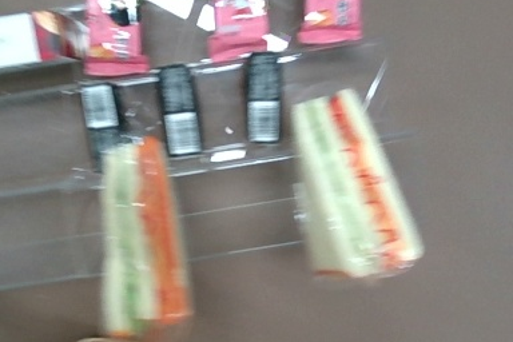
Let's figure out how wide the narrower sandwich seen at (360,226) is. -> 2.5 inches
